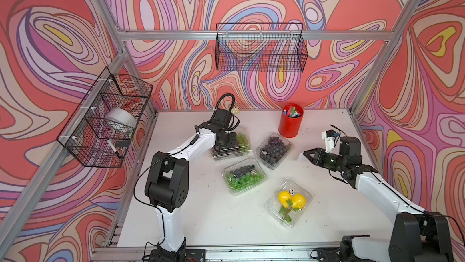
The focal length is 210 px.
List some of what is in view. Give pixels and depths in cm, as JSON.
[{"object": "white tape roll in basket", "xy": [122, 116], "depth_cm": 75.4}]
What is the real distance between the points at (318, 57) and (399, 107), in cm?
41.6
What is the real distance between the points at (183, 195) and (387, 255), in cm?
51.7
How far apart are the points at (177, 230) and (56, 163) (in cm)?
39.2
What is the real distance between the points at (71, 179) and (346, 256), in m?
0.924
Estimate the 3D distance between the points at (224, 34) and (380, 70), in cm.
77.2
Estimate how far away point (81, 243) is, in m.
0.714
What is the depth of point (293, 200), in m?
0.845
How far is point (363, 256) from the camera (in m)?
0.608
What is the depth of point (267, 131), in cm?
112.1
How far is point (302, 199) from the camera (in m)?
0.844
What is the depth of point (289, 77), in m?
1.109
